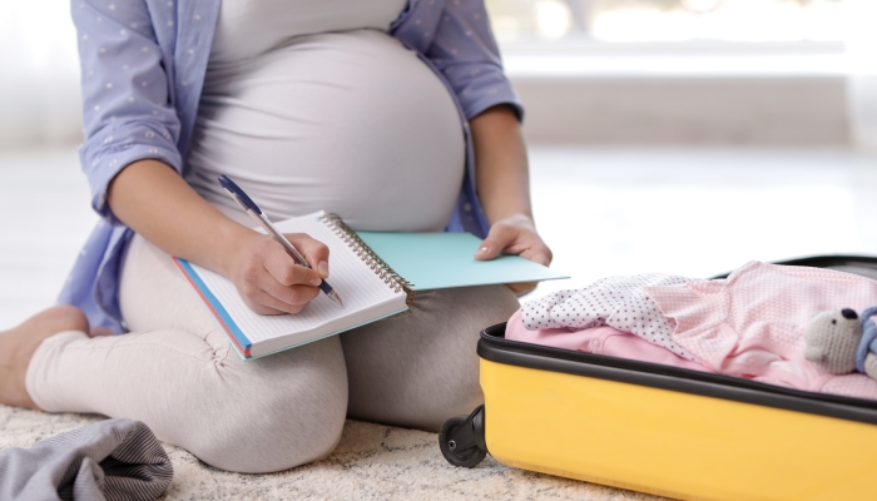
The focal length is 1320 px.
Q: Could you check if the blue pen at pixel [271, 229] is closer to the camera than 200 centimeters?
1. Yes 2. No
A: 1. Yes
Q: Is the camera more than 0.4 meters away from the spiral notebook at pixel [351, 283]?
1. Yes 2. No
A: 1. Yes
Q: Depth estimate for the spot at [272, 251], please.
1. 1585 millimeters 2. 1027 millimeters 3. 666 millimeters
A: 2. 1027 millimeters
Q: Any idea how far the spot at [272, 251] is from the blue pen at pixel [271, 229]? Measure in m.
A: 0.018 meters
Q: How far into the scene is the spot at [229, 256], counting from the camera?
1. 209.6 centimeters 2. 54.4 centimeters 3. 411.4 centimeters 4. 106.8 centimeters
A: 4. 106.8 centimeters
